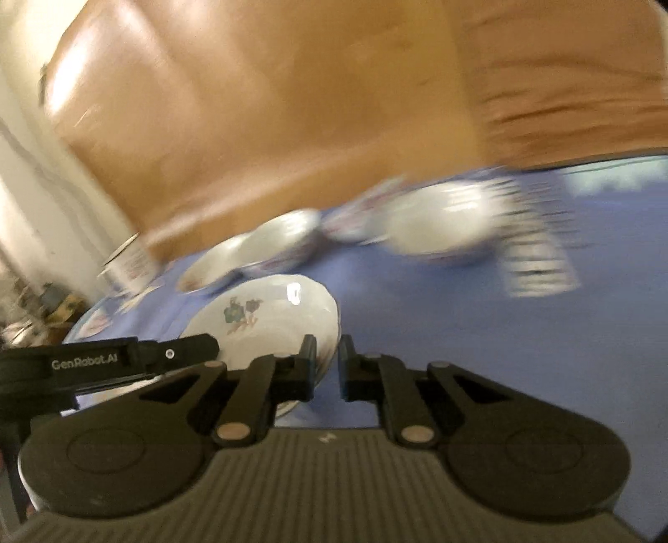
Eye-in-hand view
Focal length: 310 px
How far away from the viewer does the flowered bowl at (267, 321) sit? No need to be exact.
7 inches.
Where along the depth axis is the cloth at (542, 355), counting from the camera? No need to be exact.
5 inches.
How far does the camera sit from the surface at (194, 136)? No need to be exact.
18 inches.
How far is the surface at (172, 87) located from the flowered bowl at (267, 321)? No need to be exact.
18 inches.
